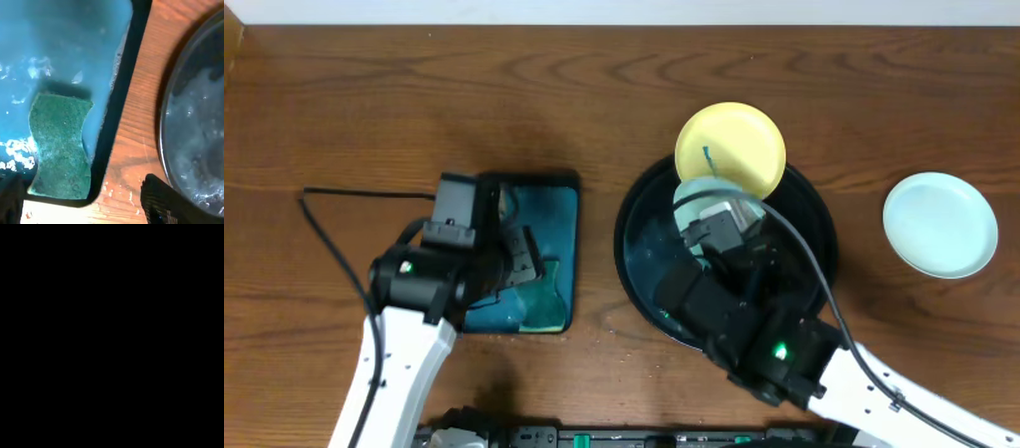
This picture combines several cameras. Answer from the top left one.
How far must you still advance to be level with the green sponge @ (61, 143) (cm)? Round it. Digits only.
12
Which way should I jog the tool to line it up with the green sponge @ (61, 143), left or right?
left
